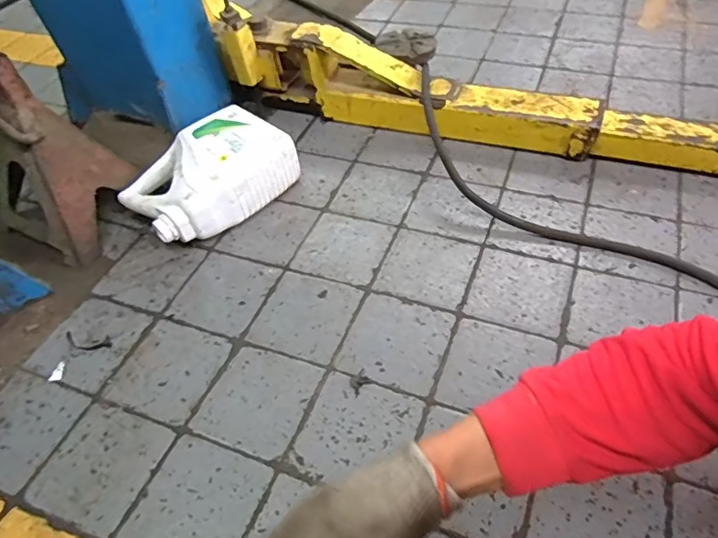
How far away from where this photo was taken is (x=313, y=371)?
75.3 cm

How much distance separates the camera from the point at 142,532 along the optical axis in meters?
0.630

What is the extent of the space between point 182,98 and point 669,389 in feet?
3.202

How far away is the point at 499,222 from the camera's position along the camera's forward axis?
35.12 inches

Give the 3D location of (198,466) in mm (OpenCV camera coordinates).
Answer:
(-208, 258, 682)

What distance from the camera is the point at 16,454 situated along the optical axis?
70.5cm

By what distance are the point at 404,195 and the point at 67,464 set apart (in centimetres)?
67.4

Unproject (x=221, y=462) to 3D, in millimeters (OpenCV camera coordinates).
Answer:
(-179, 253, 683)

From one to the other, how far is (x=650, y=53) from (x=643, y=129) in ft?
1.344

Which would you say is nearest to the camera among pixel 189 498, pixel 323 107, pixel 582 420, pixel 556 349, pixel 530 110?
pixel 582 420

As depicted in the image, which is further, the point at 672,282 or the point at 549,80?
the point at 549,80

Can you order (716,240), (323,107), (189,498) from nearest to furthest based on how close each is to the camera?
(189,498) → (716,240) → (323,107)

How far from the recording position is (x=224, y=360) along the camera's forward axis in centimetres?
78.3

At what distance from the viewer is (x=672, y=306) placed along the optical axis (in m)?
0.760

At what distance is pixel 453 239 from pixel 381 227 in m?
0.131

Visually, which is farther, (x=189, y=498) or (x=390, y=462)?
(x=189, y=498)

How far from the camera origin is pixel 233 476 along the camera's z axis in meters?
0.668

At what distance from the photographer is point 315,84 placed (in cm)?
110.0

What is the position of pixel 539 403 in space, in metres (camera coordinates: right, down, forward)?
(0.133, 0.099, 0.370)

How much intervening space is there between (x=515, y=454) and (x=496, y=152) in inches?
30.31

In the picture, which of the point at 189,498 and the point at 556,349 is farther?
the point at 556,349

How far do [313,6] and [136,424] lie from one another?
124.1 centimetres

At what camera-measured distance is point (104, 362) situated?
0.793 m
